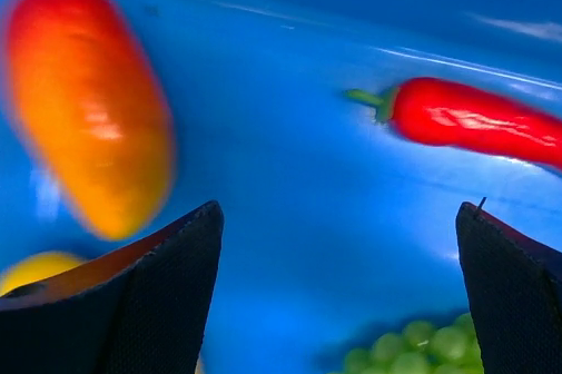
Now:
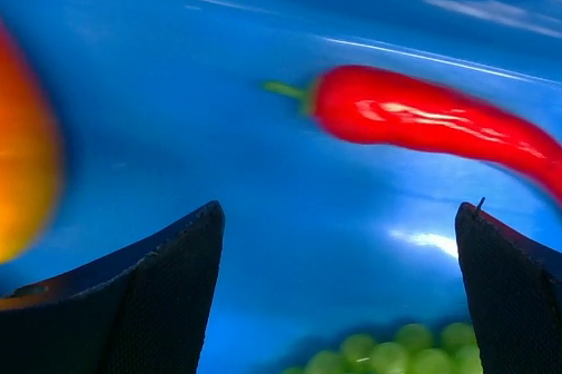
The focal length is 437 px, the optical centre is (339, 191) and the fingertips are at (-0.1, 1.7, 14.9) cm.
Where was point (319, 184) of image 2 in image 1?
[391, 182]
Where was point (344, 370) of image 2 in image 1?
[407, 350]
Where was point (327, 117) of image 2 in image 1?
[403, 122]
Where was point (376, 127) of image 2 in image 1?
[446, 131]
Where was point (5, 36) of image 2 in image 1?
[135, 47]
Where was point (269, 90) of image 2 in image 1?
[353, 98]
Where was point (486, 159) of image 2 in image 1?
[544, 163]
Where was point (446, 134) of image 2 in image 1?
[508, 139]
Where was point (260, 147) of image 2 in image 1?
[342, 147]
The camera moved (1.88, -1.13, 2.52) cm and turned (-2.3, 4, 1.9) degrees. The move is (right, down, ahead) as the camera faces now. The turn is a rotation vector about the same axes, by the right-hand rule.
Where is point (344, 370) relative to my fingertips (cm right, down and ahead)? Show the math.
Same point in image 1: (407, 350)
Lens distortion: small
With the camera's turn undone = (407, 350) rotated by (2.3, -4, -1.9) degrees = (380, 327)
Parallax in y = 327 − 370 = -43 px
Pixels from centre = 327 − 191 = 136 px
Depth = (focal length × move down − pixels from centre × move ahead) ÷ parallax = (437 × (-1.13) − 136 × 2.52) ÷ (-43) = (-493.81 − 342.72) ÷ (-43) = -836.53 ÷ (-43) = 19.5 cm
Right of the camera = (x − centre x) × depth ÷ focal length = (344 − 339) × 19.5 ÷ 437 = 0.2 cm
Down from the camera = (y − centre y) × depth ÷ focal length = (370 − 191) × 19.5 ÷ 437 = 8.0 cm
From the fingertips = (right, down, depth) − fingertips = (0.2, 8.0, 19.5) − (-0.1, 1.7, 14.9) = (0.3, 6.3, 4.6) cm
Between the fingers? no
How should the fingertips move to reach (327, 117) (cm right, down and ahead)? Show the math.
Same point in image 1: (403, 122)
Lens distortion: small
With the camera's turn undone = (403, 122) rotated by (2.3, -4, -1.9) degrees = (370, 103)
Parallax in x = 370 − 327 = 43 px
Pixels from centre = 370 − 339 = 31 px
Depth = (focal length × move right − pixels from centre × move ahead) ÷ parallax = (437 × 1.88 − 31 × 2.52) ÷ 43 = (821.56 − 78.12) ÷ 43 = 743.44 ÷ 43 = 17.3 cm
Right of the camera = (x − centre x) × depth ÷ focal length = (327 − 339) × 17.3 ÷ 437 = -0.5 cm
Down from the camera = (y − centre y) × depth ÷ focal length = (117 − 191) × 17.3 ÷ 437 = -2.9 cm
From the fingertips = (right, down, depth) − fingertips = (-0.5, -2.9, 17.3) − (-0.1, 1.7, 14.9) = (-0.4, -4.6, 2.4) cm
Between the fingers? no
